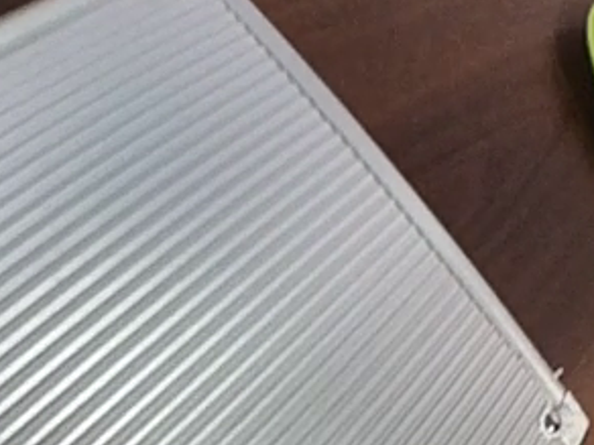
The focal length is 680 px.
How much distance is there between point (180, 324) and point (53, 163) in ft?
0.161

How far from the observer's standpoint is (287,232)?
179 mm

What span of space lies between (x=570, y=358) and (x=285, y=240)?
7.39 inches

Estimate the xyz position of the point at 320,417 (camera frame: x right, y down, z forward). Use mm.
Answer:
(6, 48, 162)

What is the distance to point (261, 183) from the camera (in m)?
0.181

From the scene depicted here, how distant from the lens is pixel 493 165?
32.2cm

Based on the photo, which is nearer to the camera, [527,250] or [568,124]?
[527,250]

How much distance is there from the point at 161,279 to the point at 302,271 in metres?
0.038

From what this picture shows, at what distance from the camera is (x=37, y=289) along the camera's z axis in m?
0.144

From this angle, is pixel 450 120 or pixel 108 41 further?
pixel 450 120

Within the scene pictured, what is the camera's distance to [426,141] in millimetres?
308

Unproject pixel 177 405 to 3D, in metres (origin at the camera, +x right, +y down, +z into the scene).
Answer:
(-0.027, 0.041, 0.148)

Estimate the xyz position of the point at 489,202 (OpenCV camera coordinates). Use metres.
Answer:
(0.089, -0.010, 0.311)

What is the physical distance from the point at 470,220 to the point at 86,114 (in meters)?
0.190

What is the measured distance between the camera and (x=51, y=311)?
0.471 ft

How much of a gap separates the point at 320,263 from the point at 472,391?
5.8cm

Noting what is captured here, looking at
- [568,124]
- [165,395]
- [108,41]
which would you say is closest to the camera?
[165,395]

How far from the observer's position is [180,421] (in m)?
0.147

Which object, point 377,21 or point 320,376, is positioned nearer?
point 320,376

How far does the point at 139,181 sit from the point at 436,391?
0.317 ft

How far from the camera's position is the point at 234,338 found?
0.161 m

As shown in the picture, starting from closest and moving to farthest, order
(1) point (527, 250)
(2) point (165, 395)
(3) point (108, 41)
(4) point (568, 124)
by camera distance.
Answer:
(2) point (165, 395), (3) point (108, 41), (1) point (527, 250), (4) point (568, 124)

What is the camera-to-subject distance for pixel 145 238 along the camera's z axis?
16.0 cm
